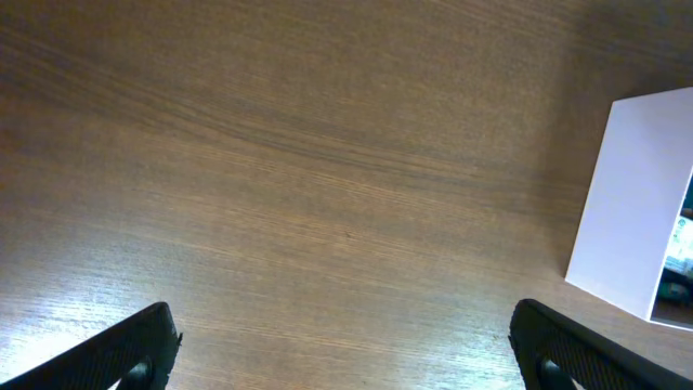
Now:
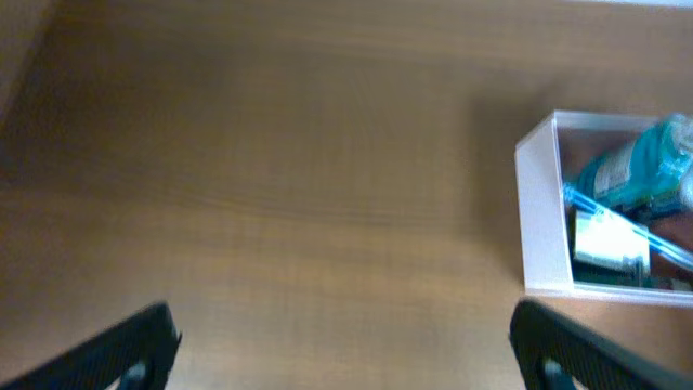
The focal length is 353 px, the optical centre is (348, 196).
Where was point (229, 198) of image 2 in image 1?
[212, 124]
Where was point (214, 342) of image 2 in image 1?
[196, 306]
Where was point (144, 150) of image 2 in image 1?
[77, 26]
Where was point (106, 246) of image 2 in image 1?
[38, 172]
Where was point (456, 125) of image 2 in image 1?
[543, 57]
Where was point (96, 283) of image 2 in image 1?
[32, 220]
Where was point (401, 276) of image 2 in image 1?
[427, 253]
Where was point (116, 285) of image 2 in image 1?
[60, 226]
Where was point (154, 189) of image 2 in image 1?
[100, 94]
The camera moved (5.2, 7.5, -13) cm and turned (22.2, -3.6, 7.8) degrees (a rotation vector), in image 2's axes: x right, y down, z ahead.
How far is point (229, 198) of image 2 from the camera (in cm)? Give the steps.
Same point in image 1: (212, 124)
Lens distortion: small
With the camera's turn undone = (212, 124) rotated by (-22.2, 3.6, -7.8) degrees = (237, 280)
Parallax in y = 280 - 198 = 82 px
Pixels from centre = 280 - 196 = 84 px
Depth = (focal length · move down - pixels from centre · move ahead) / parallax = (353 · 7.5 - 84 · (-13)) / 82 = (2647.5 - (-1092)) / 82 = 3739.5 / 82 = 45.6 cm
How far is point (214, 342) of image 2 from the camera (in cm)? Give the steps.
Same point in image 1: (196, 306)
Lens distortion: small
With the camera's turn undone = (196, 306) rotated by (-22.2, 3.6, -7.8) degrees = (218, 506)
Parallax in y = 506 - 342 = 164 px
Pixels from centre = 506 - 196 = 310 px
Depth = (focal length · move down - pixels from centre · move ahead) / parallax = (353 · 7.5 - 310 · (-13)) / 164 = (2647.5 - (-4030)) / 164 = 6677.5 / 164 = 40.7 cm
